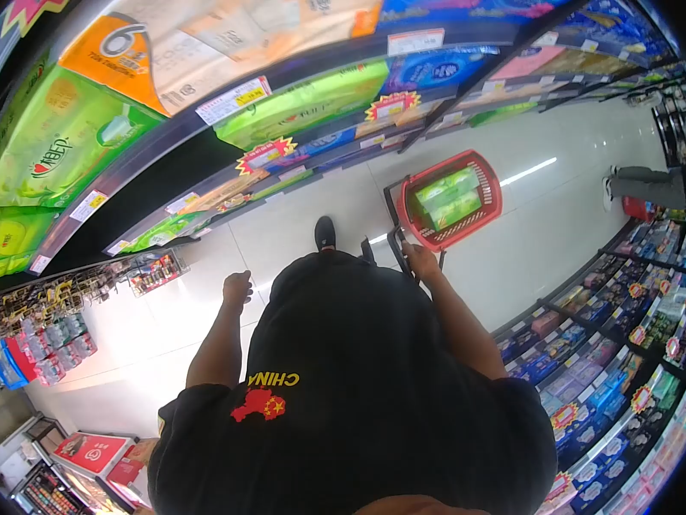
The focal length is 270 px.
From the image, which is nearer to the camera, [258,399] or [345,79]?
[258,399]

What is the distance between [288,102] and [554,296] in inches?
78.49

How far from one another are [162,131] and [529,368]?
5.345 feet

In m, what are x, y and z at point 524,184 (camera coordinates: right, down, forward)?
(1.236, -0.485, 1.433)

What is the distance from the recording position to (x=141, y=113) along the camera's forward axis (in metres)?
0.206

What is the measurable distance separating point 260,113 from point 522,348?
1.646 meters

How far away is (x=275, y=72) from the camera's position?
0.260 m

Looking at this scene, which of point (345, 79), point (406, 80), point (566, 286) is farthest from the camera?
point (566, 286)

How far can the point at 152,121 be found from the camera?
9.09 inches

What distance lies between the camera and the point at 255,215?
4.158 ft

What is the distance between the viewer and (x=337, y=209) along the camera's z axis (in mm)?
1311

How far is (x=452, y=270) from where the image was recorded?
1.561 m

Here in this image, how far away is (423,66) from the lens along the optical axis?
1.382ft

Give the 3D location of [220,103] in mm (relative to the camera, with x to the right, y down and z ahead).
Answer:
(-152, -195, 267)

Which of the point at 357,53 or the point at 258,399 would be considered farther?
the point at 357,53

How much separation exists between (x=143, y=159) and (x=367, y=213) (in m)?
1.186

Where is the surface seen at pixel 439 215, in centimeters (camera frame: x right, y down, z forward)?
(42.0, -18.1, 108.4)

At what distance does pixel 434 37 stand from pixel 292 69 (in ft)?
0.707

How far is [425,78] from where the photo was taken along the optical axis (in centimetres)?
47.9

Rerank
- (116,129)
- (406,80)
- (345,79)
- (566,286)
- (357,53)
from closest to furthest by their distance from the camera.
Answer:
(116,129), (357,53), (345,79), (406,80), (566,286)

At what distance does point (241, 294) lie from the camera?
0.573 m

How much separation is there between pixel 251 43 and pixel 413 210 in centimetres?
106.3

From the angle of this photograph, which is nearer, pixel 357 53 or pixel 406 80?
pixel 357 53
